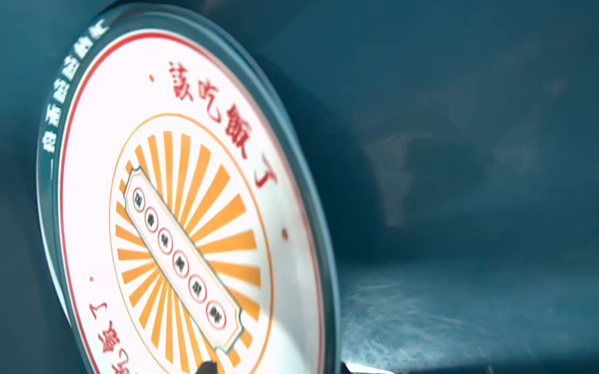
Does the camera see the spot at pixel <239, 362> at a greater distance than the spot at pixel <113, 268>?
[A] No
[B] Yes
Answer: A
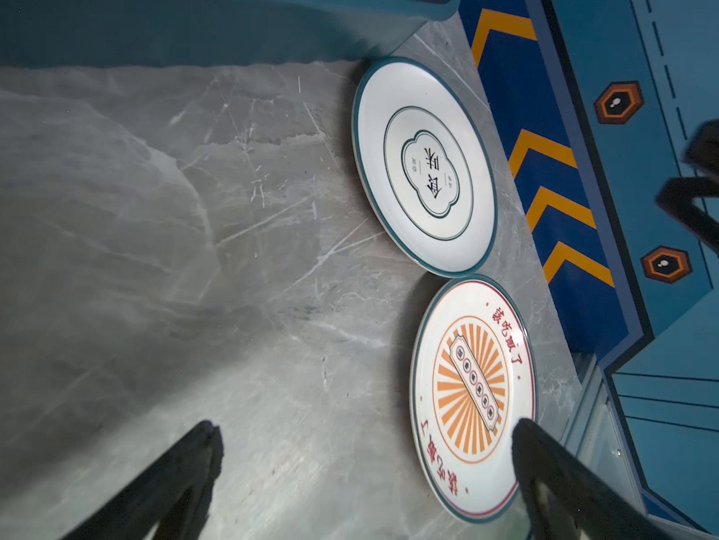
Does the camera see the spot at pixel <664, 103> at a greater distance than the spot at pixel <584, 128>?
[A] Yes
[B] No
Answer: B
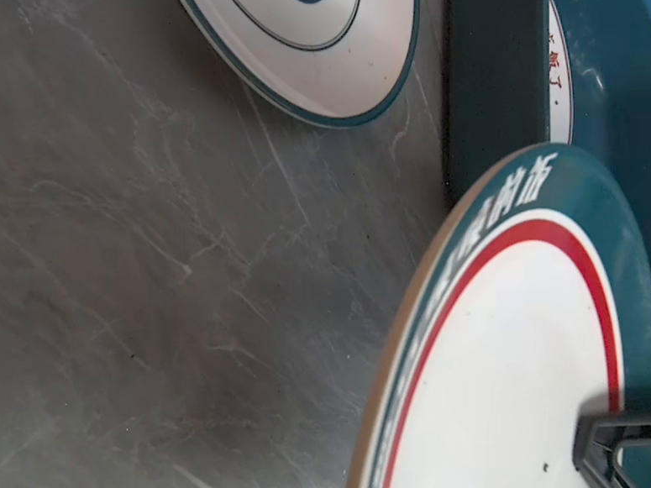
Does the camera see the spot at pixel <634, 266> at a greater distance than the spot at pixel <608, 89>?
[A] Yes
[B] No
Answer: B
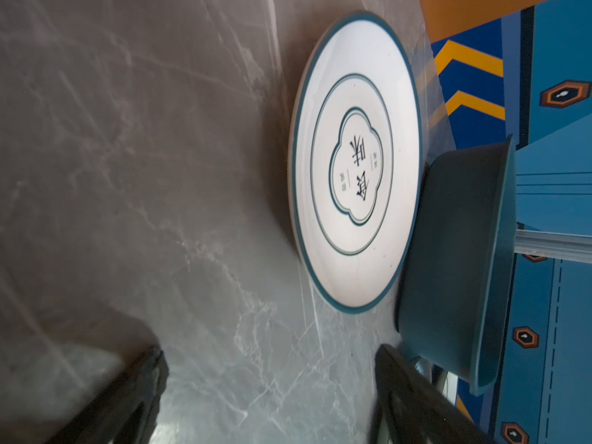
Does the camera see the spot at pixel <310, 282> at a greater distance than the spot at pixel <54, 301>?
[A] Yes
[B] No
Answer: A
